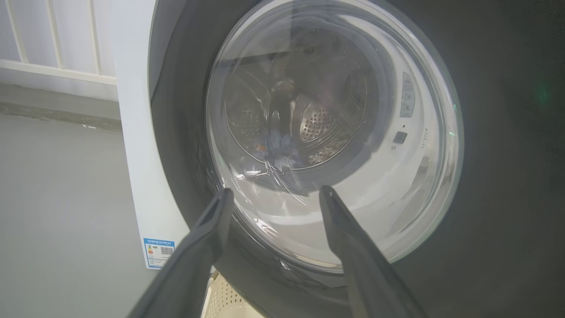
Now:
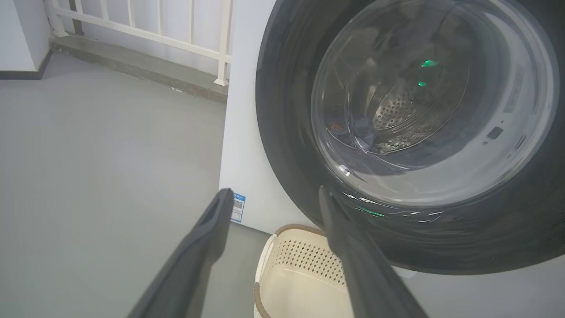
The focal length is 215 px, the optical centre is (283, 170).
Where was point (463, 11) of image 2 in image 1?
[344, 30]
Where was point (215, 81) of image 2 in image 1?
hidden
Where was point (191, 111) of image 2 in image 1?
[110, 149]
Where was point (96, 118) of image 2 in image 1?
out of view
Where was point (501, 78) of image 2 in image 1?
[391, 87]
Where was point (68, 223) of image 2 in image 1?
out of view
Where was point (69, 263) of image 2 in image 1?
out of view
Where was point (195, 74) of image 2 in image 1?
[111, 106]
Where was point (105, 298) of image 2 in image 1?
out of view
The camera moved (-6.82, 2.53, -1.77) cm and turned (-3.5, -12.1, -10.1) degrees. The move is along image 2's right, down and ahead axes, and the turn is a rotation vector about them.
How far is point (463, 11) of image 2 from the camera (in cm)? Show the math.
Same point in image 1: (344, 30)
Lens distortion: too large to triangulate
Estimated depth ≈ 29.3 cm
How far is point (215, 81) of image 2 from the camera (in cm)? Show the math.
Same point in image 1: hidden, so can't triangulate
Estimated depth ≈ 122.9 cm
